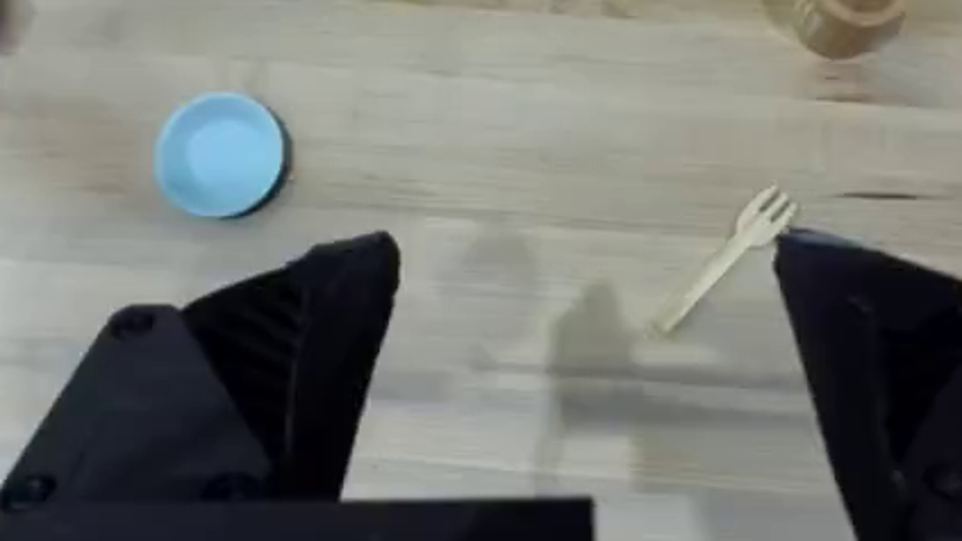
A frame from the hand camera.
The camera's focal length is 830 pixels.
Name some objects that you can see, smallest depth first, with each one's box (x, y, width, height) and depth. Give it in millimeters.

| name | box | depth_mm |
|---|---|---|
| wooden fork | [653, 186, 145, 150] | 506 |
| light blue bowl | [155, 93, 132, 125] | 520 |

